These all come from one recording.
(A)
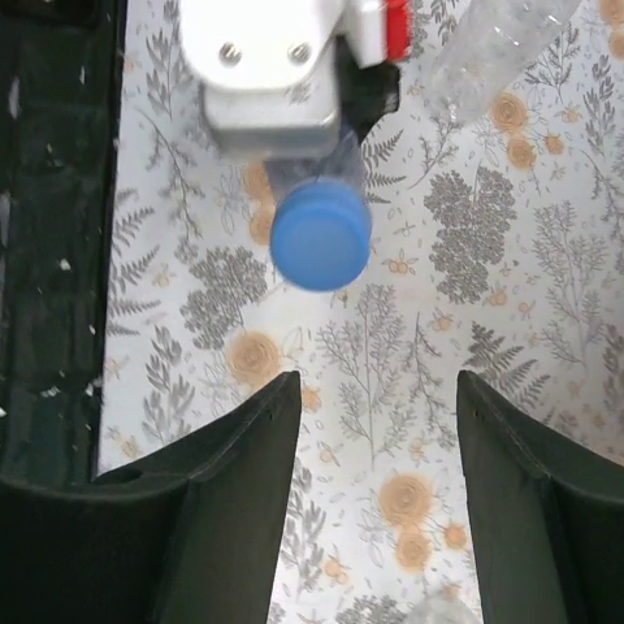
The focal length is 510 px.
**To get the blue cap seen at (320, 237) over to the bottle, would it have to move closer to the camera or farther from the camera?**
farther

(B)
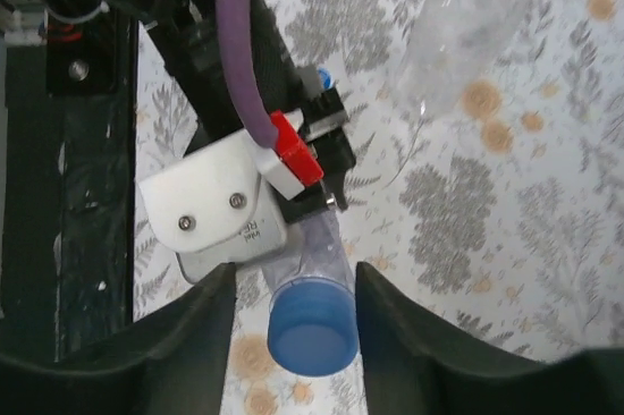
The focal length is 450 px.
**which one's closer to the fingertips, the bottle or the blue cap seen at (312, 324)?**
the blue cap

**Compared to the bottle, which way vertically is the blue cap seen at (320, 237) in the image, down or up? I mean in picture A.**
down

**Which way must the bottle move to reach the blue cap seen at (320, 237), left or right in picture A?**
left

